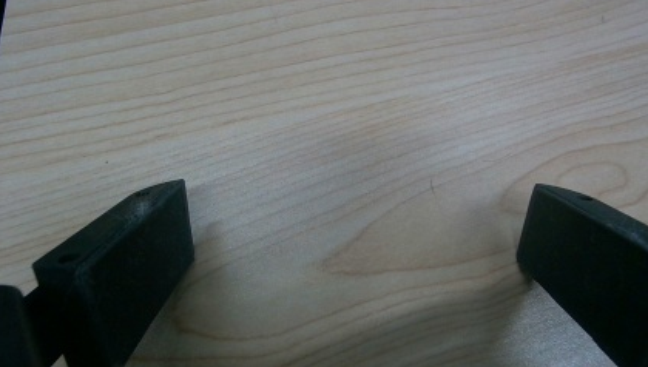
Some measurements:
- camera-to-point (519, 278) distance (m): 0.096
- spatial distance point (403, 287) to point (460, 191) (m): 0.036
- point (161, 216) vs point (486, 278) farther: point (486, 278)
